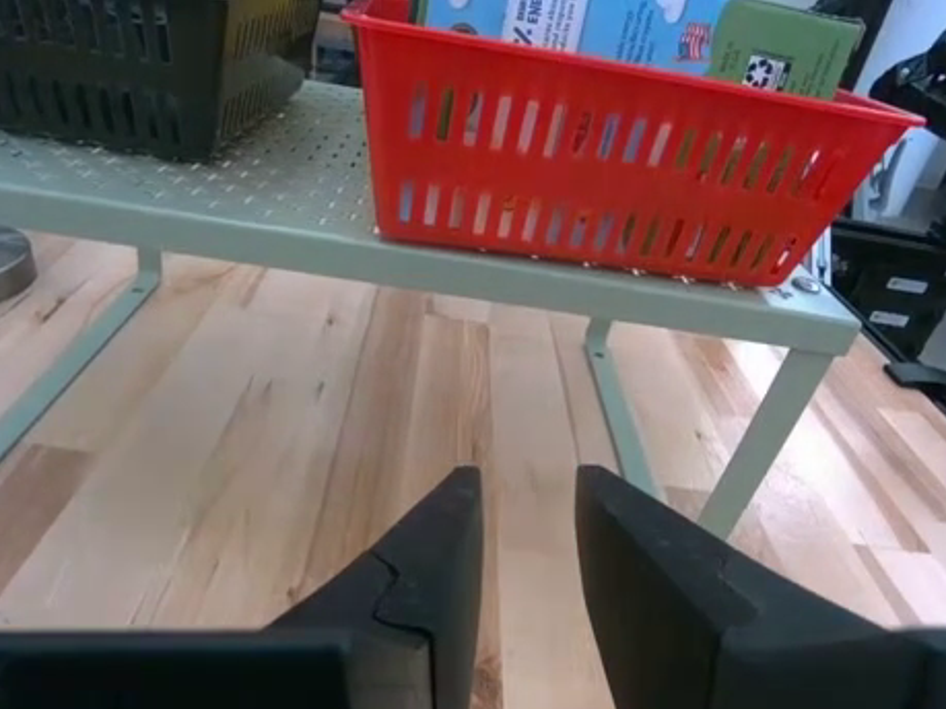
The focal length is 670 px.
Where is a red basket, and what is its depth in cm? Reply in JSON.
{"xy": [559, 155], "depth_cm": 17.9}
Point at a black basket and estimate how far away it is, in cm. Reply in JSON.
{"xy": [124, 73], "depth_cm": 20.4}
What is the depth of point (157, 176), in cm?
20.7
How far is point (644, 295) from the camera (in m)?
0.20
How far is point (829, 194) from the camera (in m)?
0.19
